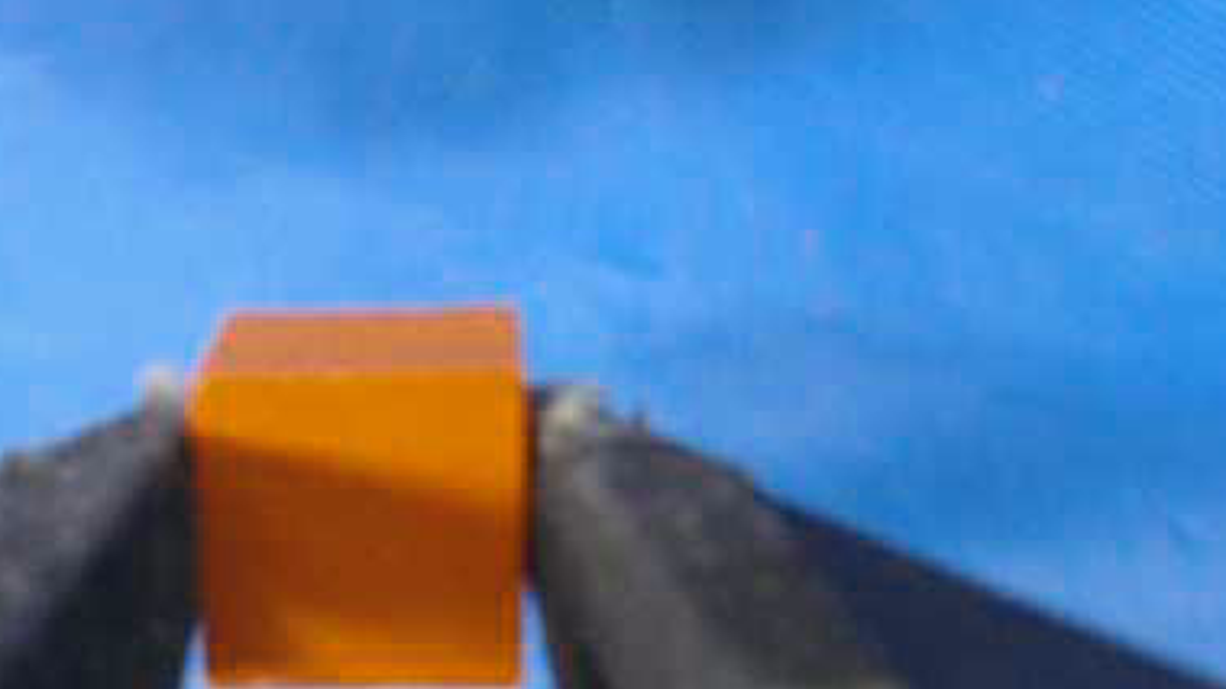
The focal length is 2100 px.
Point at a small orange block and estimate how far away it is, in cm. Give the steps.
Location: (360, 496)
Edge pixels: (359, 312), (359, 687)
Size in the image = 687 − 312 = 375 px
Real size ≈ 2.9 cm
Depth = focal length × real size / size in the image = 2100 × 2.9 / 375 = 16.2 cm
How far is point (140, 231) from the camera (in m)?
0.232
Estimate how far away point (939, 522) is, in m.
0.230
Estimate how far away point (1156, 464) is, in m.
0.226
